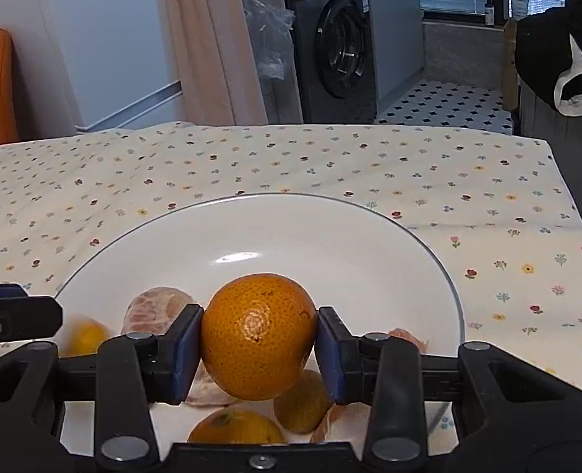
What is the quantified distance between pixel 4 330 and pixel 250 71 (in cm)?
123.8

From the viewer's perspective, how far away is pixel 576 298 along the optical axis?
0.230 metres

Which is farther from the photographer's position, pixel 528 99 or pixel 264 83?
pixel 264 83

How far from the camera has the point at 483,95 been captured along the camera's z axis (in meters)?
2.319

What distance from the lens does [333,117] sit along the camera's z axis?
1.850 meters

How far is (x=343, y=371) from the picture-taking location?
0.101m

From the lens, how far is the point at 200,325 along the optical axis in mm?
132

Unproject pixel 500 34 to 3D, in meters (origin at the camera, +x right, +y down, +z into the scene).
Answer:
(1.152, -1.064, 2.138)

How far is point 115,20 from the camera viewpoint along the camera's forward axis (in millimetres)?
972

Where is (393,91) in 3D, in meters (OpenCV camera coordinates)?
(0.537, -0.745, 2.277)

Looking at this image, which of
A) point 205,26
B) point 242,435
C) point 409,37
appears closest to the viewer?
point 242,435

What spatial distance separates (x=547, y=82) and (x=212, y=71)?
2.838 ft

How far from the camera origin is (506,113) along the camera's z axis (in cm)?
211.6

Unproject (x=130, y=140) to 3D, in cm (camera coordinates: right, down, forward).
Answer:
(-17.5, -10.4, 47.4)

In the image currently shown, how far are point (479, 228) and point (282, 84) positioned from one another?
1.380m

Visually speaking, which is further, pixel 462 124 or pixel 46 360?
pixel 462 124

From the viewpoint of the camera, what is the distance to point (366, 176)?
36.7 cm

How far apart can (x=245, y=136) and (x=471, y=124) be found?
1889 millimetres

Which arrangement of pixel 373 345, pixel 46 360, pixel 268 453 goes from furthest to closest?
pixel 373 345
pixel 46 360
pixel 268 453

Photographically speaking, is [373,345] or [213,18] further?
[213,18]

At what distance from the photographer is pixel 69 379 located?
0.279 feet

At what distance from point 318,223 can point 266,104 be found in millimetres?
1332

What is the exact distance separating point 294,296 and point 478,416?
0.072 m
